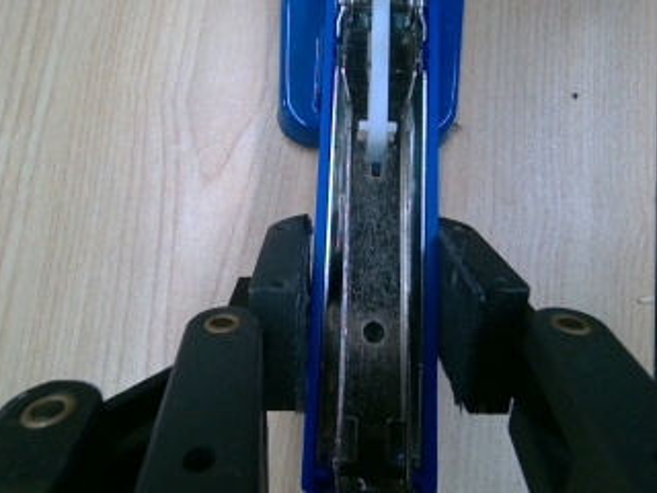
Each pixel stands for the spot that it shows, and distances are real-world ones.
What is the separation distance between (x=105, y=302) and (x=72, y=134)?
51 mm

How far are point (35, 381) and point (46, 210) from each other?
4.7 centimetres

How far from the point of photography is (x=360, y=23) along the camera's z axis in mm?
90

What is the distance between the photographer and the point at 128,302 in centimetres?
12.1

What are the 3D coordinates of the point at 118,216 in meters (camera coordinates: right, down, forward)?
(-0.059, -0.008, 0.125)

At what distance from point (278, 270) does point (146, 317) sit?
6.1 cm

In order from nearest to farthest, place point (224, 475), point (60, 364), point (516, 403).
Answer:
point (224, 475), point (516, 403), point (60, 364)

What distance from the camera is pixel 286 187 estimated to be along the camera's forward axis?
0.414ft

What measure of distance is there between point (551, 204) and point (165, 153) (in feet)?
0.363

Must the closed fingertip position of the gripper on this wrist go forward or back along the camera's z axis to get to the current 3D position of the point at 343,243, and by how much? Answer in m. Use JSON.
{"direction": "back", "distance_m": 0.027}

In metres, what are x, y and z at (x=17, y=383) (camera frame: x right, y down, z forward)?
(-0.084, 0.037, 0.118)

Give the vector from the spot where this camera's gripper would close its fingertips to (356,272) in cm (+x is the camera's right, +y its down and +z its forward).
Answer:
(-0.3, 0.3, -2.8)

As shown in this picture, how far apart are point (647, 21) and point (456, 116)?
0.221ft

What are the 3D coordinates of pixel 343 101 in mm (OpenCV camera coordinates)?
(3, -29, 89)

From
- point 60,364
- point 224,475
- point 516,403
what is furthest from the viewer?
point 60,364

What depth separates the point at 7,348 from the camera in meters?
0.119

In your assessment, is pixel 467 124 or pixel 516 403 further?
pixel 467 124

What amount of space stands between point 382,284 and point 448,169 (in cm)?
5.7

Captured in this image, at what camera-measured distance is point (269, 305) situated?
73 millimetres

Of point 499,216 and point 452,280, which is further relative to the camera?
point 499,216

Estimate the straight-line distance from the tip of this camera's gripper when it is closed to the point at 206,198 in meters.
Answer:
0.048

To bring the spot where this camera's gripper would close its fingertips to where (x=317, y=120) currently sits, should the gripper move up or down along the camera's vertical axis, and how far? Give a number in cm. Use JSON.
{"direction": "up", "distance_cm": 3.6}

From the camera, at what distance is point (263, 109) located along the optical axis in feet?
0.425

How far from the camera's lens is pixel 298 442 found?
0.373ft

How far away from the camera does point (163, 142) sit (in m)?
0.128

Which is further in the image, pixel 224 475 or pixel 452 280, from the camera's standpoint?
pixel 452 280

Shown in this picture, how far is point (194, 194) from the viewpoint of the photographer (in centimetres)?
12.6
